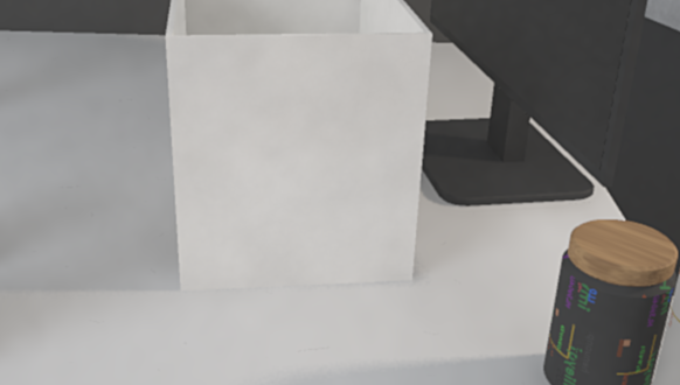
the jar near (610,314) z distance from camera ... 55.9 centimetres.
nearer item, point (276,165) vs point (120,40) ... Point (276,165).
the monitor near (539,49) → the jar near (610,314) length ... 34.0 centimetres.
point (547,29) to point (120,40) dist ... 80.3 centimetres.
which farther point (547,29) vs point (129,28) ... Point (129,28).
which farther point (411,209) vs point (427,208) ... Point (427,208).
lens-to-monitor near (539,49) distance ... 82.1 centimetres.
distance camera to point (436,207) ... 87.4 centimetres.
